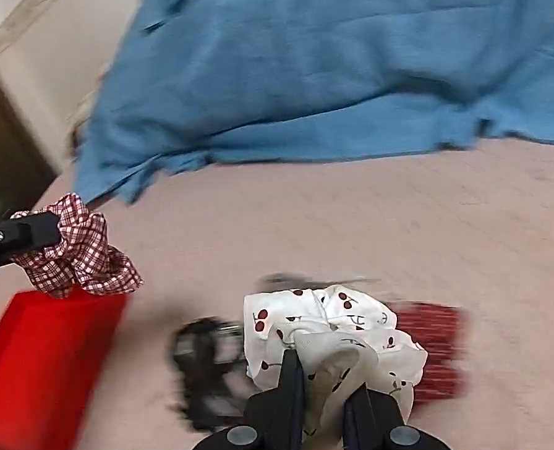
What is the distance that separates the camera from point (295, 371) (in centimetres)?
10.4

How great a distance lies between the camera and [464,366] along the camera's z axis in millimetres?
227

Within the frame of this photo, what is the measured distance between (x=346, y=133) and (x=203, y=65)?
0.252m

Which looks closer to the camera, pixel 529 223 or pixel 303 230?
pixel 529 223

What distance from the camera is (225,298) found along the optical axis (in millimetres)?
362

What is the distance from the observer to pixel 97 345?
35.5 centimetres

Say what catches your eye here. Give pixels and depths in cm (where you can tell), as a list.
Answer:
- white cherry-print scrunchie (340, 330)
- black scrunchie (204, 373): 30.0 cm
- red box (40, 373): 37.0 cm

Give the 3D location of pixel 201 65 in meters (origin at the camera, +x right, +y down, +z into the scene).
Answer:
(-0.123, -0.253, 0.556)

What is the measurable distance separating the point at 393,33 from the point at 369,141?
0.479 ft

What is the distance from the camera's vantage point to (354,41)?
0.436 meters

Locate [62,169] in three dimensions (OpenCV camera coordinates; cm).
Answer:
(-80.0, -22.1, 124.4)

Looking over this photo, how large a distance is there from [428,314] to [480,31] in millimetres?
364

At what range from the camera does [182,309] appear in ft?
1.224

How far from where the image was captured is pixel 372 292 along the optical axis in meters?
0.306

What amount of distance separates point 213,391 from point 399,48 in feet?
1.399

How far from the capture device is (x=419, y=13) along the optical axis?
386mm

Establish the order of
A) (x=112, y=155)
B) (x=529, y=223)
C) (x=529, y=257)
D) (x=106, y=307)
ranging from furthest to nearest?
(x=112, y=155), (x=106, y=307), (x=529, y=223), (x=529, y=257)

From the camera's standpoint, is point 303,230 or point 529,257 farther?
point 303,230
